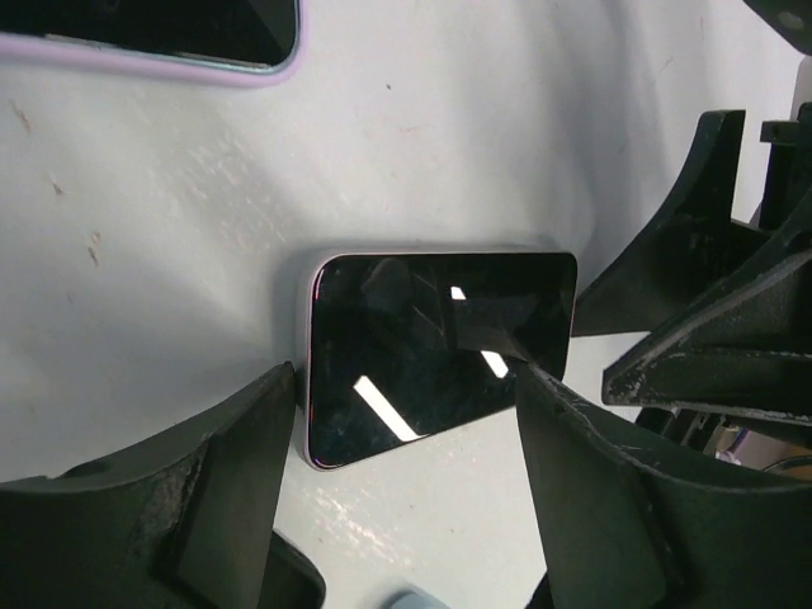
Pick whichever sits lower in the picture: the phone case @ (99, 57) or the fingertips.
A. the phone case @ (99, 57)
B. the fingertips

B

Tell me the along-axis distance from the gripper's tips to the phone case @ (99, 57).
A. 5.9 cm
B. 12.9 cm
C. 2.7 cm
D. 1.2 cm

C

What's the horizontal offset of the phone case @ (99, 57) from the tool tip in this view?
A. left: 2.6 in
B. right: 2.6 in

A

